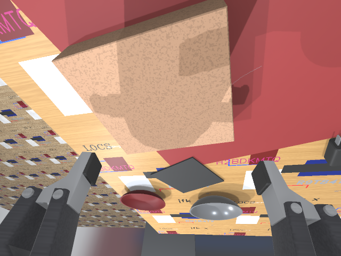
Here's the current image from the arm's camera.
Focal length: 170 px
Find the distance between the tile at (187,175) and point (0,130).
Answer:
Around 2.322 m.
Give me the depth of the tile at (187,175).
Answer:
0.330 m, roughly.
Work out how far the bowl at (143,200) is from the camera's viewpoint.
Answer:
Estimated at 0.436 m.
